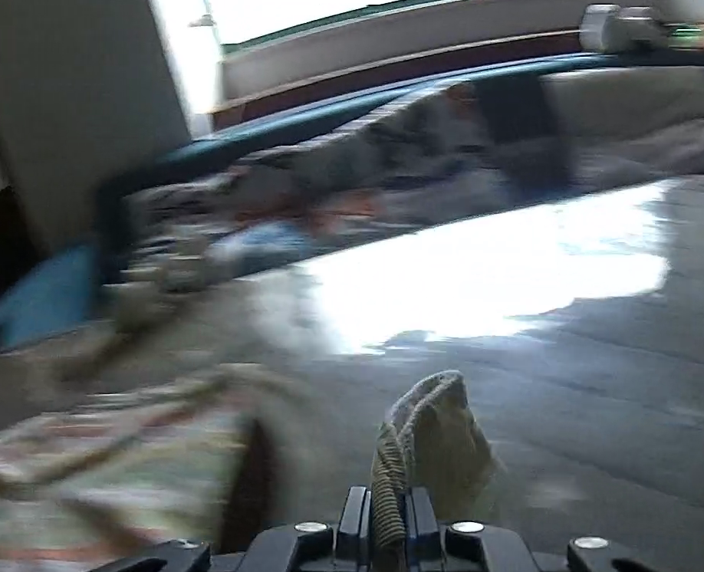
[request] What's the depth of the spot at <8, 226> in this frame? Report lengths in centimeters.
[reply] roughly 214 centimeters
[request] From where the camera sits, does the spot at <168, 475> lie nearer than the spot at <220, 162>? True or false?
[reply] true
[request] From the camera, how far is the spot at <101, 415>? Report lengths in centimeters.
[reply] roughly 41 centimeters
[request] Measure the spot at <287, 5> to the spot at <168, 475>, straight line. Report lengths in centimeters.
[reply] roughly 249 centimeters
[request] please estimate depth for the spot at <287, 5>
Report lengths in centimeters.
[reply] roughly 236 centimeters
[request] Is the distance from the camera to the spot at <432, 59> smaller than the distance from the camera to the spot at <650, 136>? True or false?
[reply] false
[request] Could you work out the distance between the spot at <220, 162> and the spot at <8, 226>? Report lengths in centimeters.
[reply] roughly 112 centimeters
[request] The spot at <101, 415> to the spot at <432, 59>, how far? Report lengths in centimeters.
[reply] roughly 186 centimeters
